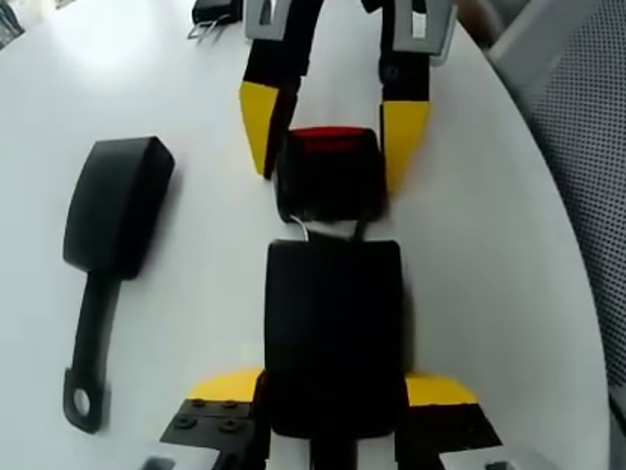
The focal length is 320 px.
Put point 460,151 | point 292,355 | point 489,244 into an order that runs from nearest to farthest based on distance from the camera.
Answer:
point 292,355 < point 489,244 < point 460,151

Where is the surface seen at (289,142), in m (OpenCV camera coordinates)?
(-0.011, -0.042, 0.143)

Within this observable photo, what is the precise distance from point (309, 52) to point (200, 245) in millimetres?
111

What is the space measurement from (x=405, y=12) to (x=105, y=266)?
18.1cm

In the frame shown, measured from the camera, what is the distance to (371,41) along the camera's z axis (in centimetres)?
21.4

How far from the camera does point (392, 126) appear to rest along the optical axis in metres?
0.13

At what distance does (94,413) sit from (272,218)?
0.14m

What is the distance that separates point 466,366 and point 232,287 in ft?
0.36

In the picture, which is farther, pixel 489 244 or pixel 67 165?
pixel 67 165

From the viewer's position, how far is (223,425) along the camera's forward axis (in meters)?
0.07

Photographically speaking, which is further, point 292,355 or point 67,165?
point 67,165

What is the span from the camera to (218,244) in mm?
150

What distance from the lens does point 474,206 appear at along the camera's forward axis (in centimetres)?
15.1

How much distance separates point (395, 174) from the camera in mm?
146

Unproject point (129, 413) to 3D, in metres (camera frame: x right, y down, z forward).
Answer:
(-0.088, 0.086, 0.117)

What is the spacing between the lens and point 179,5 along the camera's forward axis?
274 mm

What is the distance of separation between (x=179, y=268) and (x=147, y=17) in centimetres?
32.1

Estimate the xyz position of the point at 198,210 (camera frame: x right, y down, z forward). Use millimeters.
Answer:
(-59, -12, 159)

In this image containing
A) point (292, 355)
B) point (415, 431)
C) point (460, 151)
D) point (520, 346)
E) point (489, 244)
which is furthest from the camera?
point (460, 151)

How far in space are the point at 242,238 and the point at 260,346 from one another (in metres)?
0.05

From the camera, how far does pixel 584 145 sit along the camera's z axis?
0.496 ft

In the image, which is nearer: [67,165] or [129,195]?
[129,195]

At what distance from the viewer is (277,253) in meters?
0.12
